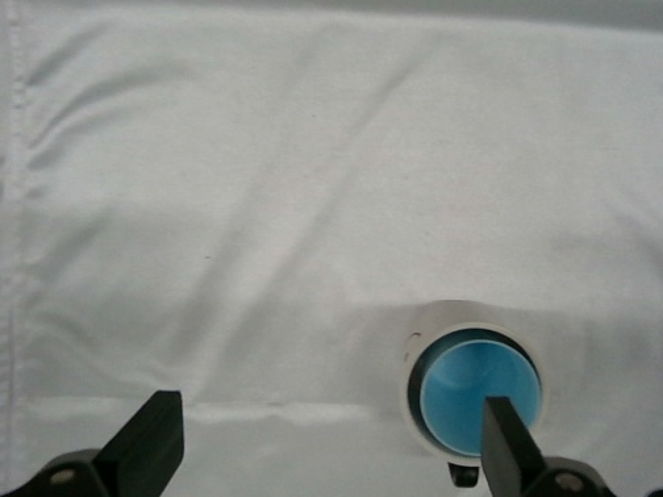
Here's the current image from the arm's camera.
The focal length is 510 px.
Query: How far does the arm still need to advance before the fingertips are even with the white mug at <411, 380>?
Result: approx. 156 millimetres
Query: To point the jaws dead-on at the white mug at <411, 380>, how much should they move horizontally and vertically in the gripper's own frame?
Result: right: 39 millimetres and down: 50 millimetres
